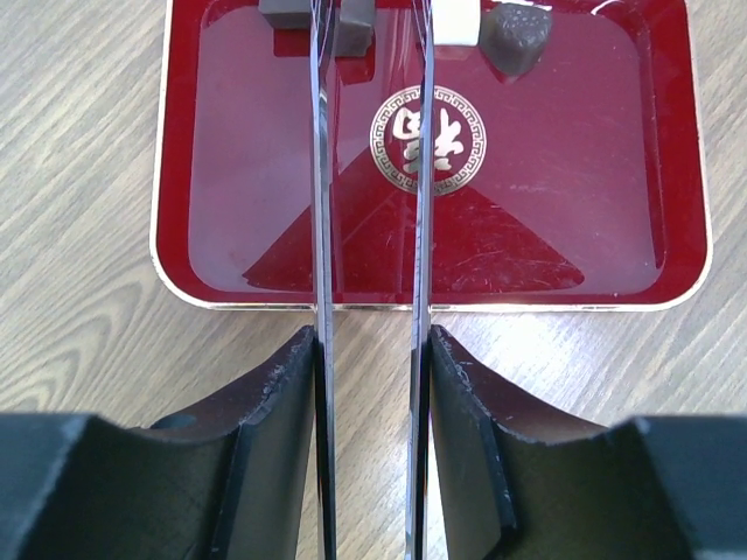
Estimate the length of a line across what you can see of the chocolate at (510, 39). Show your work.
Physical span ~ 3.1 cm
Edges: (480, 36), (546, 43)
Apparent span = sqrt((546 - 480)**2 + (43 - 36)**2) = 66 px
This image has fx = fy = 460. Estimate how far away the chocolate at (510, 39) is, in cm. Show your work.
Depth = focal length * physical span / apparent span = 460 * 3.1 / 66 = 21.6 cm
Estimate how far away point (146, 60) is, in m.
0.22
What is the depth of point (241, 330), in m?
0.21
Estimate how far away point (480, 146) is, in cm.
21.7
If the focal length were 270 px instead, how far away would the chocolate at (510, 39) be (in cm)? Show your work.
Depth = focal length * physical span / apparent span = 270 * 3.1 / 66 = 12.7 cm
